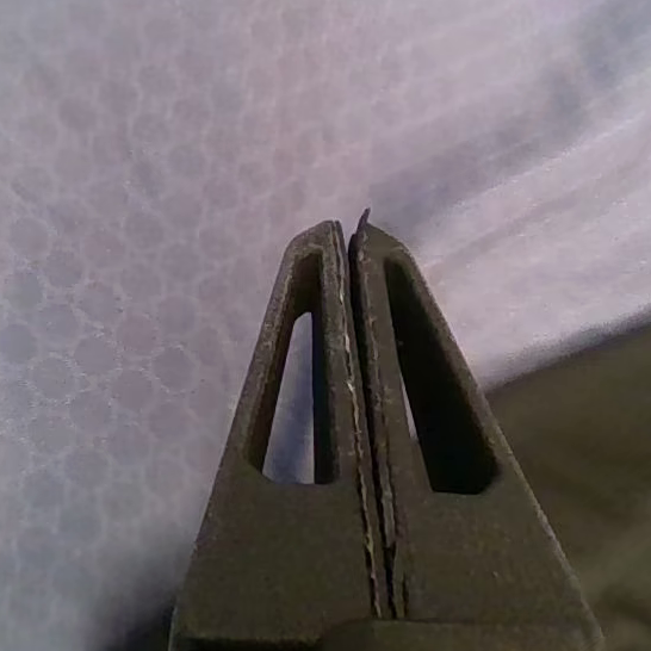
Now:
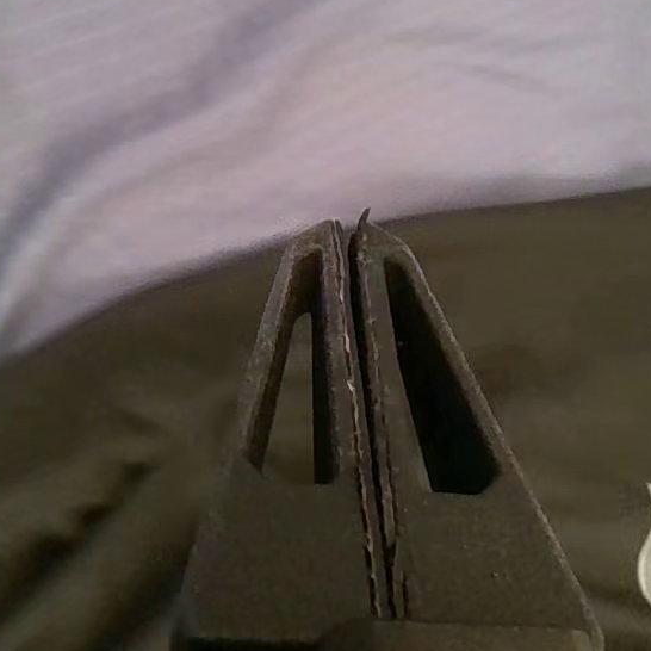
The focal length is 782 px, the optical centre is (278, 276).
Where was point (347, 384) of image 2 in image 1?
on the gripper
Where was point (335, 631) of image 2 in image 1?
on the gripper
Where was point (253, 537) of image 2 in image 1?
on the gripper
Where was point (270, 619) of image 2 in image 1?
on the gripper
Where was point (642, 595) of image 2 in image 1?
out of view
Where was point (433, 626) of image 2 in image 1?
on the gripper
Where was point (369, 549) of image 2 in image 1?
on the gripper
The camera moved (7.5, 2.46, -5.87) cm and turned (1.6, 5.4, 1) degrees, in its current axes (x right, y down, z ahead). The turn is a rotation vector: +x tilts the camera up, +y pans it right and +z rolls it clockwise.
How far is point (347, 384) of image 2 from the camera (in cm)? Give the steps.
Match in image 1: it moves with the camera, so can't triangulate
Depth ~ 9.5 cm
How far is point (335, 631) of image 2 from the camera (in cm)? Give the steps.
Match in image 1: it moves with the camera, so can't triangulate
Depth ~ 6.7 cm
